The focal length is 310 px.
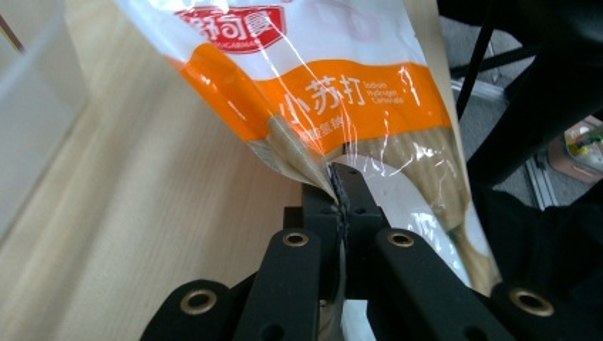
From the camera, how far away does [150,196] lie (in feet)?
0.456

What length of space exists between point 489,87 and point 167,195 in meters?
1.307

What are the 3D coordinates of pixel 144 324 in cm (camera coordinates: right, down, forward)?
(-5.9, 5.8, 11.5)

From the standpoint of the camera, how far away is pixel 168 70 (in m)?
0.179

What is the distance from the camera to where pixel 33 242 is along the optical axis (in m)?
0.120

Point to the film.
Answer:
(316, 168)

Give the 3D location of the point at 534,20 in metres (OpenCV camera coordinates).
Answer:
(0.172, -0.111, 0.226)

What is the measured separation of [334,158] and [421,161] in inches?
1.56

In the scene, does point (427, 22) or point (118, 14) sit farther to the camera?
point (427, 22)

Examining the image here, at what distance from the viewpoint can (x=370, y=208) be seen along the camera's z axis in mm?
83

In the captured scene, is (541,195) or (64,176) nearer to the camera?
(64,176)

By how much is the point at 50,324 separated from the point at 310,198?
0.342 feet

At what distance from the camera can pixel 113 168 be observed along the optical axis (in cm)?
14.2

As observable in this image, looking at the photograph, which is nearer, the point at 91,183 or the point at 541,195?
the point at 91,183

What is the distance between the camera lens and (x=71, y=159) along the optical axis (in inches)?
5.50

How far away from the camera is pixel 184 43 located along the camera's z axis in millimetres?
95

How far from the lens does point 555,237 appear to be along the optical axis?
25.8 cm
